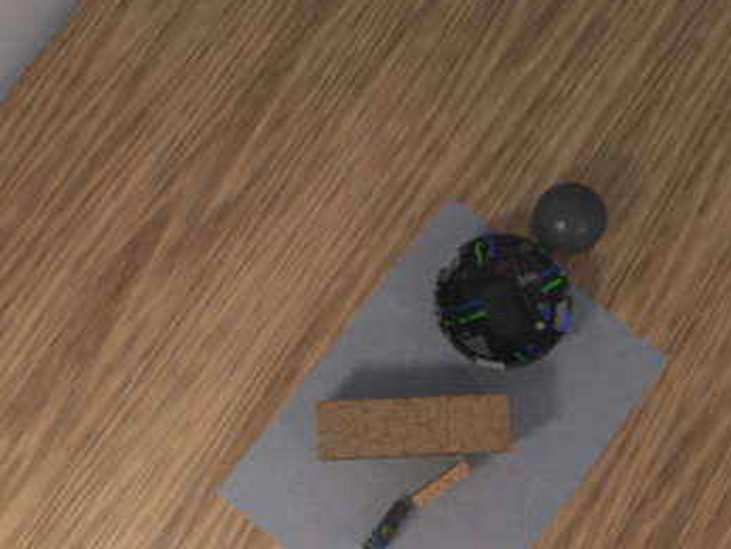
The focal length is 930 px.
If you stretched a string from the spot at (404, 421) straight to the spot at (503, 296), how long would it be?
~167 millimetres

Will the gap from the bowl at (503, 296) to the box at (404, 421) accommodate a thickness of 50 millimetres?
no

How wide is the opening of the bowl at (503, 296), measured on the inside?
~113 millimetres

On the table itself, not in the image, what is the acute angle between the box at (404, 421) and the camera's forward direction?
~83°

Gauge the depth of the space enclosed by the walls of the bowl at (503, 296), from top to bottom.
~39 millimetres

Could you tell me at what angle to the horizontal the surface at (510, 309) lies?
~0°

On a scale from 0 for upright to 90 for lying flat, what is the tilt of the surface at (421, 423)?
~90°

